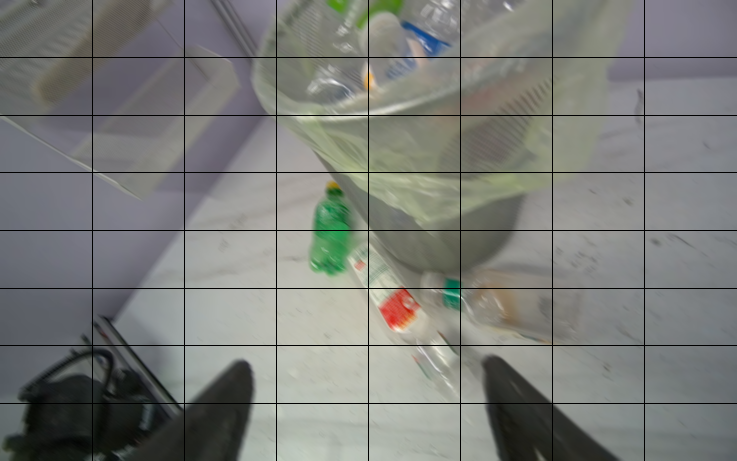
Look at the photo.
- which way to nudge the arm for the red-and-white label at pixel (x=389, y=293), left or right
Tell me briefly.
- I'm going with right.
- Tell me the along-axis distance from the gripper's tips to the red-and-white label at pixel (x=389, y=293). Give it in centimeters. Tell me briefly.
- 18.2 centimetres.
